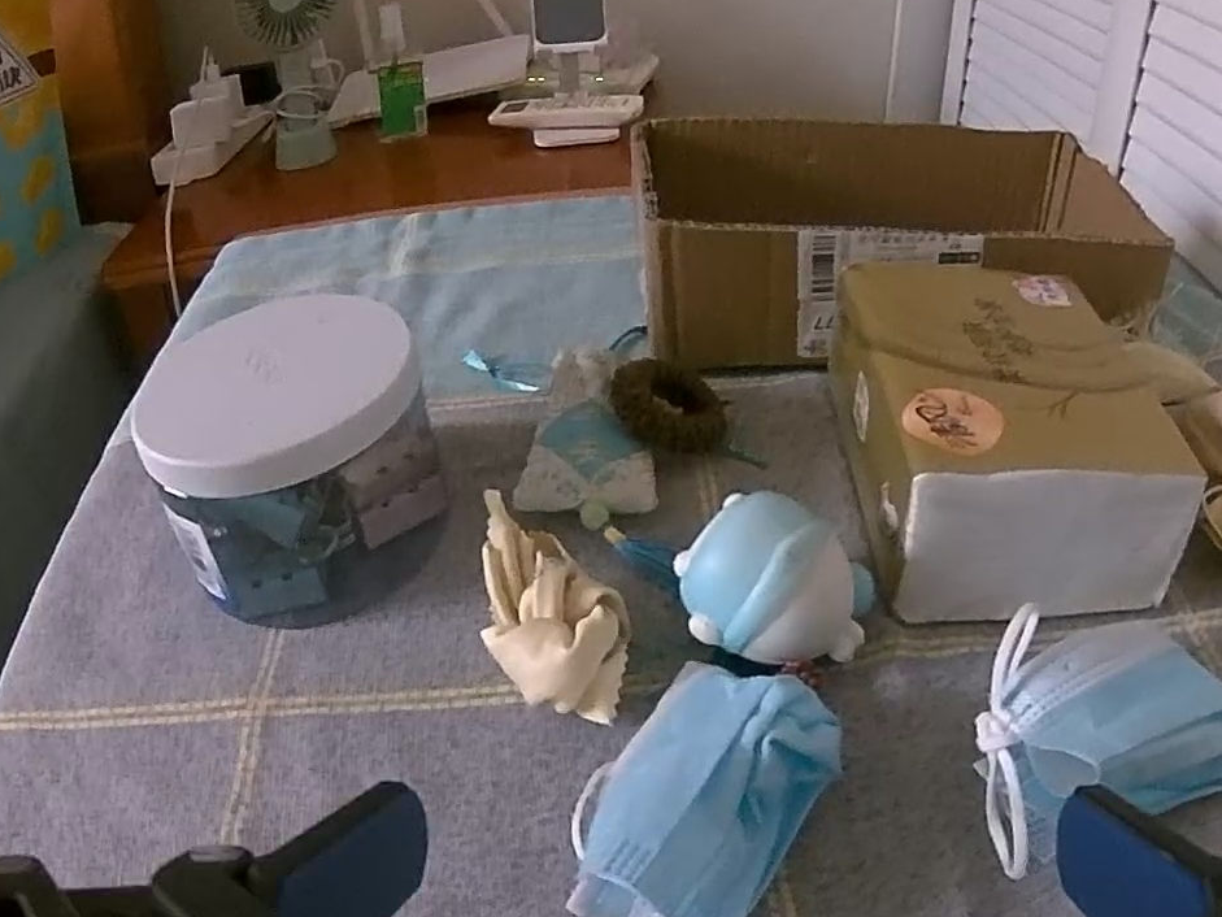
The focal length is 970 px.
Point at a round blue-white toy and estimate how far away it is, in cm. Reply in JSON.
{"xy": [775, 586], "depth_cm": 25.7}
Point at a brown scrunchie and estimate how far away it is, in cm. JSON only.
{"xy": [670, 407], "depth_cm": 36.1}
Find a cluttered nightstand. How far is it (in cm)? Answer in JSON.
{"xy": [392, 170], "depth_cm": 73.4}
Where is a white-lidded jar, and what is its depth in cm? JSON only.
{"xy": [294, 459], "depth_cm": 25.2}
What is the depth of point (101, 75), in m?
0.67
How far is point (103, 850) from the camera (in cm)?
22.6
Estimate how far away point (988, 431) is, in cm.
27.2
